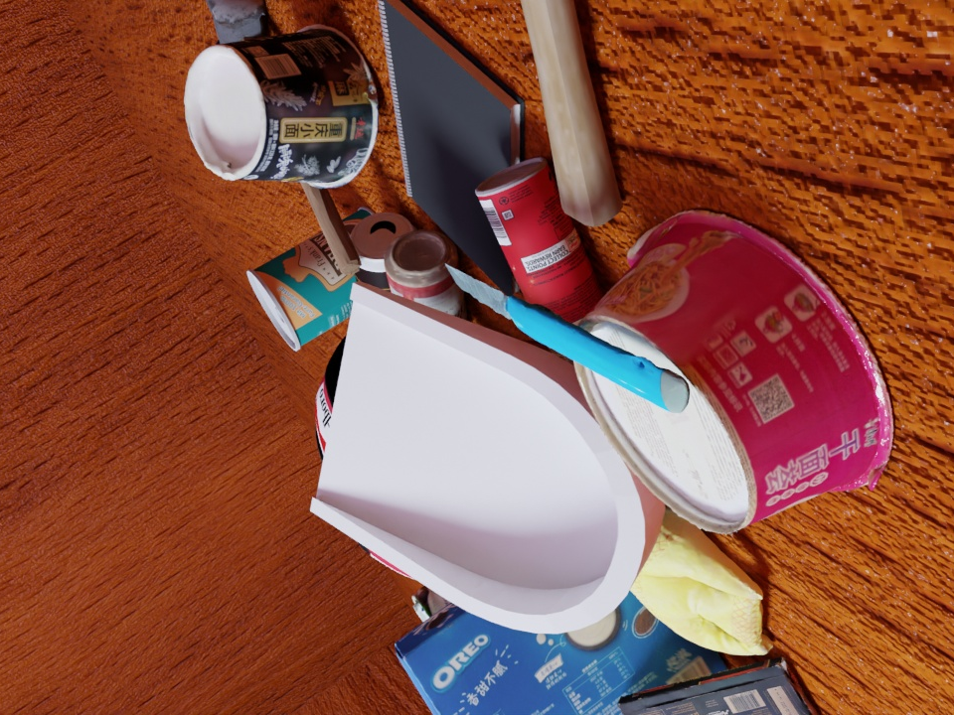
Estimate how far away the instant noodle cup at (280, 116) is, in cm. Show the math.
Edges: (183, 104), (378, 104)
True size ~ 16.2 cm
Size in pixels = 378 - 183 = 195 px
Focal length ~ 910 px
Depth = focal length * true size / size in pixels = 910 * 16.2 / 195 = 75.6 cm
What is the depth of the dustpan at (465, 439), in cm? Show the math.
Edges: (331, 414), (657, 534)
True size ~ 23.9 cm
Size in pixels = sqrt((657 - 331)**2 + (534 - 414)**2) = 347 px
Depth = focal length * true size / size in pixels = 910 * 23.9 / 347 = 62.7 cm
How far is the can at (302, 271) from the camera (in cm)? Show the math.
Edges: (248, 280), (371, 211)
True size ~ 15.4 cm
Size in pixels = sqrt((371 - 248)**2 + (280 - 211)**2) = 141 px
Depth = focal length * true size / size in pixels = 910 * 15.4 / 141 = 99.4 cm
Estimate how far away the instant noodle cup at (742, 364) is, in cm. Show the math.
Edges: (670, 217), (852, 489)
True size ~ 17.7 cm
Size in pixels = sqrt((852 - 670)**2 + (489 - 217)**2) = 327 px
Depth = focal length * true size / size in pixels = 910 * 17.7 / 327 = 49.3 cm
